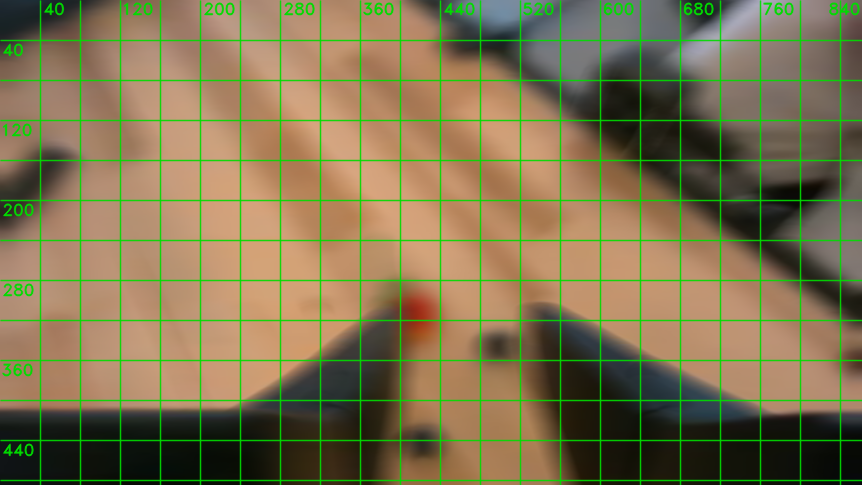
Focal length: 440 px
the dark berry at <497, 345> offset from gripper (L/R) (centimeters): 2 right
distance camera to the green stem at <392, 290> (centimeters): 24
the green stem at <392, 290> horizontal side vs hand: left
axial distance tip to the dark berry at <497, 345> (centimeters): 9
